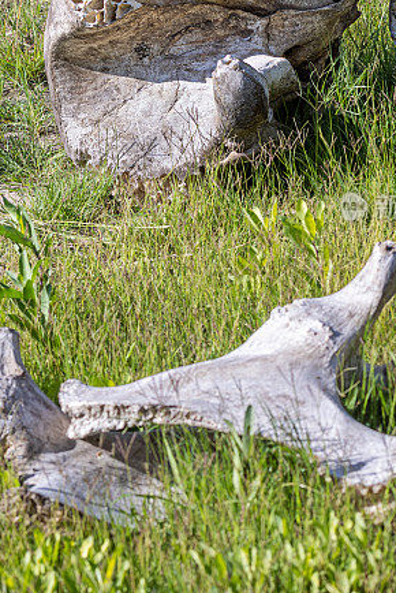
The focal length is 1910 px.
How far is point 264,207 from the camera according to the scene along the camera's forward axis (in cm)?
772

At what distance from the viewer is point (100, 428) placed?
4.52 metres

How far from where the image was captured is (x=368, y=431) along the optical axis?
4.62 metres

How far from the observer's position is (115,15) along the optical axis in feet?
26.5

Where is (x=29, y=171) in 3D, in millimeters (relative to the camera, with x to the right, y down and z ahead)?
(-819, -606, 9229)

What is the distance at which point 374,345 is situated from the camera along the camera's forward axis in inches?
227

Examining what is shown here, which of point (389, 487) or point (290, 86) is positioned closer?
point (389, 487)

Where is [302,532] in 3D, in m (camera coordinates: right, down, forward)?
(0.25, 0.56, 4.53)

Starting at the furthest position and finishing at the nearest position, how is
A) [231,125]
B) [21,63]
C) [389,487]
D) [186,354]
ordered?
[21,63]
[231,125]
[186,354]
[389,487]

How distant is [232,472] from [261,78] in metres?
3.08

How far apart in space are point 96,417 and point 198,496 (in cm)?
35

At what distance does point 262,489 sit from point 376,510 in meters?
0.28

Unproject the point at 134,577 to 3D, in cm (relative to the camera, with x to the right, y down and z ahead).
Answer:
(-15, 65, 442)

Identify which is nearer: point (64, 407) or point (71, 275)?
point (64, 407)

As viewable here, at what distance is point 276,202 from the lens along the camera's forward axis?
275 inches

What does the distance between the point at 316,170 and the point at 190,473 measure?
351 cm

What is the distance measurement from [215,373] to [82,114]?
12.5 ft

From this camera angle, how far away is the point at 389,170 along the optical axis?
7.73 metres

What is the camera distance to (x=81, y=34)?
324 inches

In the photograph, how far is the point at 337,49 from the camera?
9.07 m

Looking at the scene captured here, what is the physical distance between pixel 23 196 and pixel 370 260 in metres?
3.86

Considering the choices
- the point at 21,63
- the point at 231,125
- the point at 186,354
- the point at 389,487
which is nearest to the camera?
the point at 389,487
